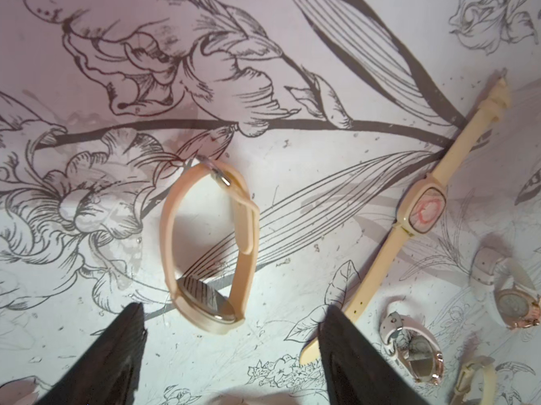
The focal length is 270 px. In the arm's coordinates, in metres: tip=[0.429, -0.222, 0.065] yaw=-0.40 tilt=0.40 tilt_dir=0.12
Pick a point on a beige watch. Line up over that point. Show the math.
Beige watch: pixel (207, 247)
Where the gripper would land: (201, 243)
Error right in the picture ≈ 0.003 m
Error up in the picture ≈ -0.003 m
Picture right, in the arm's axes = (cos(yaw), sin(yaw)) = (cos(-0.40), sin(-0.40)) = (0.921, -0.389)
Picture up, in the arm's axes = (-sin(yaw), cos(yaw)) = (0.389, 0.921)
Move = error right × picture right + error up × picture up = 0.003 × (0.921, -0.389) + (-0.003) × (0.389, 0.921) = (0.002, -0.004) m
Goal = tip + move = (0.429, -0.222) + (0.002, -0.004) = (0.431, -0.226) m
Length of the move = √(0.002² + (-0.004)²) = 0.004 m
Lined up before moving (within 0.02 m)? 0.004 < 0.02, so yes
